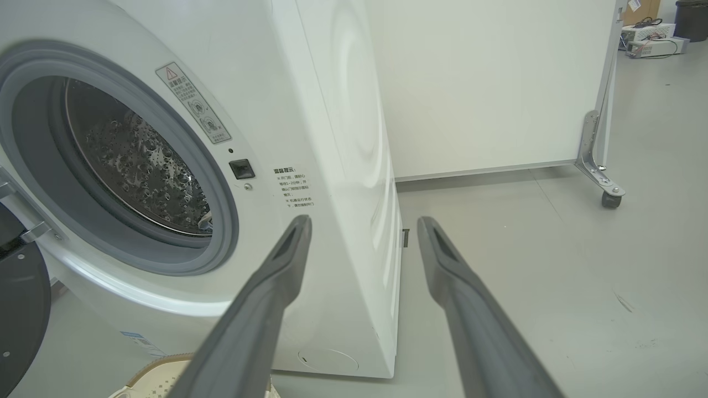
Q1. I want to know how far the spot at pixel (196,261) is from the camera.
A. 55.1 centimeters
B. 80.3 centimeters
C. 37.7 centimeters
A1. C

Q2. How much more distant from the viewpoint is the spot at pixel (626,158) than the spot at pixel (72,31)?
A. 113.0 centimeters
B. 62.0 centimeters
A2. B

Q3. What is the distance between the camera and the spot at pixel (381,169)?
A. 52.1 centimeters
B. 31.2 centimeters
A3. A

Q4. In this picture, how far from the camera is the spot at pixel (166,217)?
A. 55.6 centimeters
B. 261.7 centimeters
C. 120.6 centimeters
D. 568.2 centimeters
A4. A

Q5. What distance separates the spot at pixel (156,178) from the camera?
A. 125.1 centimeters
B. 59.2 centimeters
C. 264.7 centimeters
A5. B

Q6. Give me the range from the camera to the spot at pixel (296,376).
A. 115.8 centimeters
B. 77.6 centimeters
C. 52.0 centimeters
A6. C

